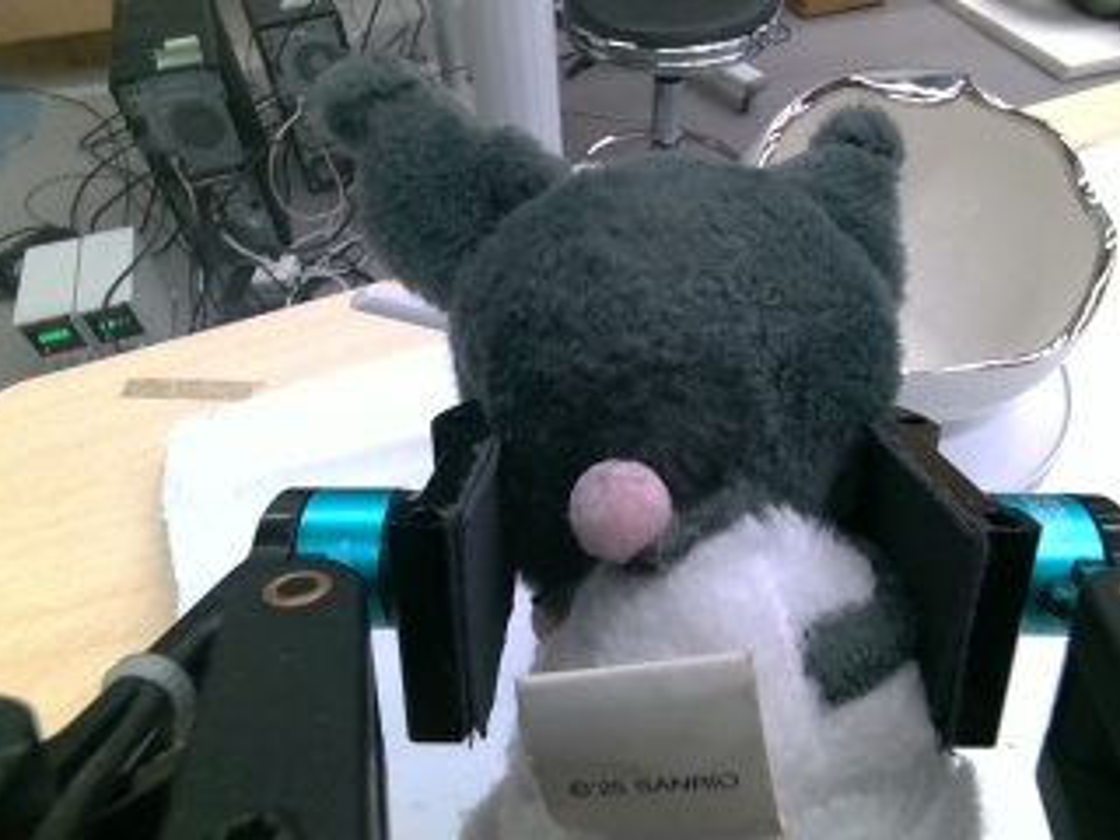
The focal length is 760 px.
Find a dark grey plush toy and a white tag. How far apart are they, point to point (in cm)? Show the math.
Dark grey plush toy: pixel (666, 288), depth ≈ 7.9 cm
White tag: pixel (645, 743), depth ≈ 6.4 cm
Offset across the image ≈ 4.1 cm
Depth offset = 7.9 − 6.4 = 1.5 cm
Distance = √(offset across the image² + depth offset²) = √(4.1² + 1.5²) = 4.4 cm
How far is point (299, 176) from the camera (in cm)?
156.5
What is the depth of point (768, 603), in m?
0.073
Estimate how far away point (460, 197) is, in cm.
9.4
